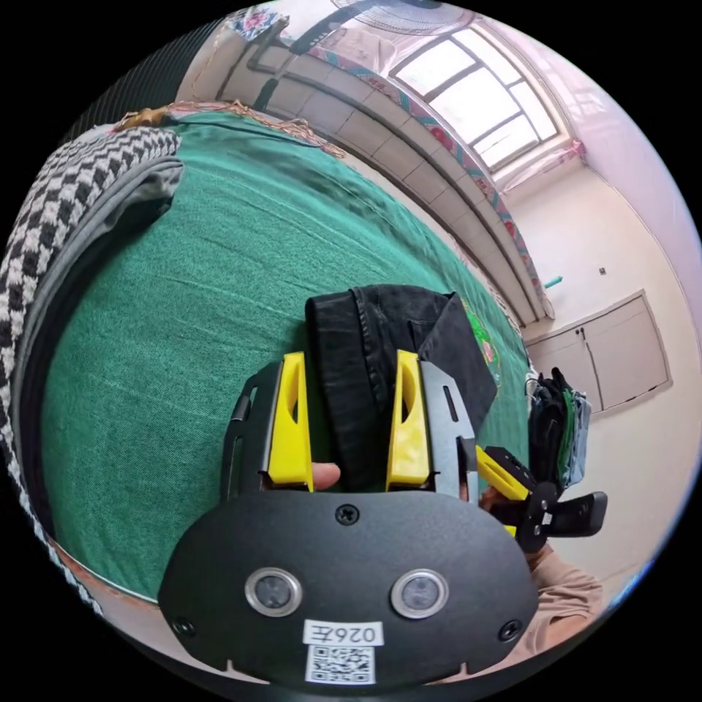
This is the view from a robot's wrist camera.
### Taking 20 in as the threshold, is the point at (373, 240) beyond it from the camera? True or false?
False.

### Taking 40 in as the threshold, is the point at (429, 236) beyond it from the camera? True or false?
False.

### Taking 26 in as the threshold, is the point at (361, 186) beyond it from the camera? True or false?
False.

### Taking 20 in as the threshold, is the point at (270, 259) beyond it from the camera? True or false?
False.

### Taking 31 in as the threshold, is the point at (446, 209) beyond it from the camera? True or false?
True.

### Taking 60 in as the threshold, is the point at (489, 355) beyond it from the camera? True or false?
False.

